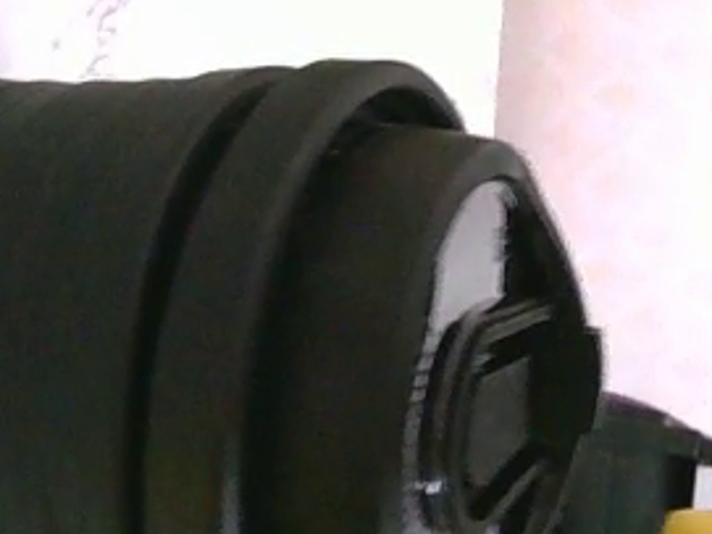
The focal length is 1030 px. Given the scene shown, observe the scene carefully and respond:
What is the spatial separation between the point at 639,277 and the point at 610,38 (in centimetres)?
17.9

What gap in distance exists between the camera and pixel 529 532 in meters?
0.143

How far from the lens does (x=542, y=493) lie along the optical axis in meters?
0.147

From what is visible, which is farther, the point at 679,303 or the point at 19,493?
the point at 679,303

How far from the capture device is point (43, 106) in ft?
0.401

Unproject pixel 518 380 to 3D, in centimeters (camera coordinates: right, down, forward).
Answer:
(2.1, 1.5, 13.8)

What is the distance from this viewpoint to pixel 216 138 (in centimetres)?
11.0

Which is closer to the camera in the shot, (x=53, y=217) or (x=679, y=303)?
(x=53, y=217)

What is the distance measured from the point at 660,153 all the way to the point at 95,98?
0.686 m

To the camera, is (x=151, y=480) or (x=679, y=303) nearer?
(x=151, y=480)

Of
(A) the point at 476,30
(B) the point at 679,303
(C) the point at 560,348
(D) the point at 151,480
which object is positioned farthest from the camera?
(B) the point at 679,303

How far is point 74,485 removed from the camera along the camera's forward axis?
0.101 meters

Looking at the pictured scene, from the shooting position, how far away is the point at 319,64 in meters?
0.121

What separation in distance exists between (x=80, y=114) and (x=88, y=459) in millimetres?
41

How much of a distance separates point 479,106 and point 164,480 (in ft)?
1.886

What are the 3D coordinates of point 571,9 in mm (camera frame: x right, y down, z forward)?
(156, -187, 748)

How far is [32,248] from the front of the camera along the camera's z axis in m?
0.106

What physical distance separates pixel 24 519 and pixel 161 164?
1.53 inches

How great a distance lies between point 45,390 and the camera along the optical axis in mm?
102

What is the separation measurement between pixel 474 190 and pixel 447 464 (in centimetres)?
3.0

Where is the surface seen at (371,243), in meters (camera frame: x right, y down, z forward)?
(0.001, -0.002, 0.104)

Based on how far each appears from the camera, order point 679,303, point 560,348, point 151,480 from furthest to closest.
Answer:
point 679,303, point 560,348, point 151,480

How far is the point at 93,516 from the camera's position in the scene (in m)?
0.101
